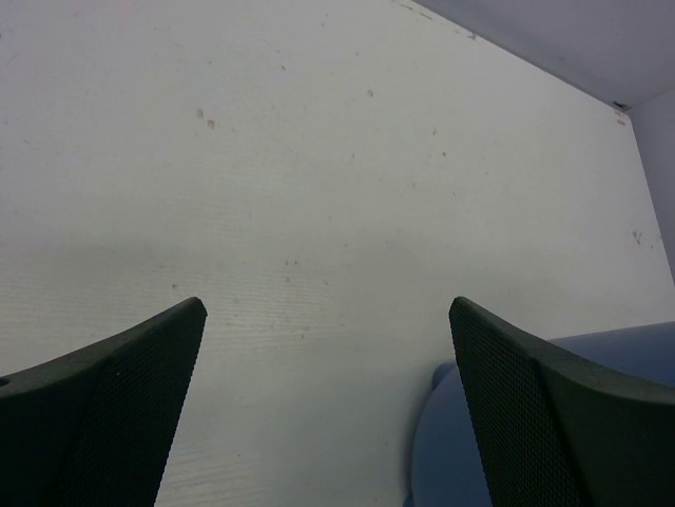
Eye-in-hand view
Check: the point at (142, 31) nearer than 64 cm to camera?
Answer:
yes
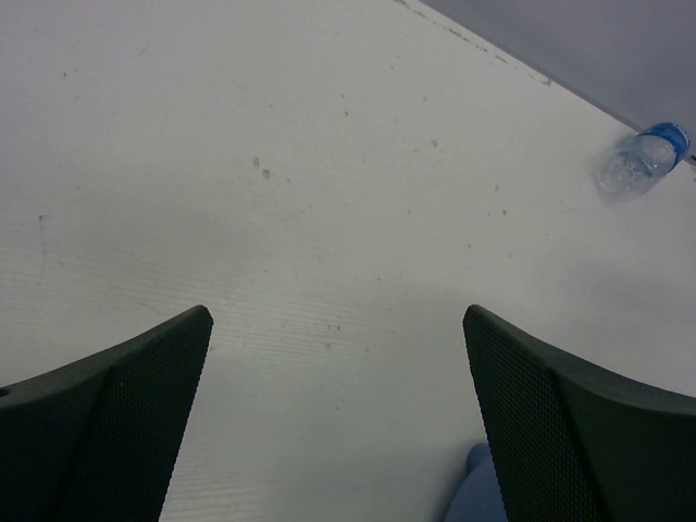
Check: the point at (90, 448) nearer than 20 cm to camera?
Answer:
yes
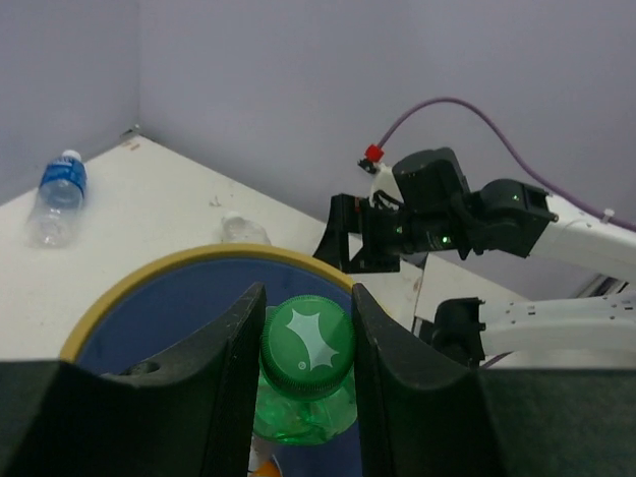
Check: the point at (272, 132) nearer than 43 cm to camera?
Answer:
no
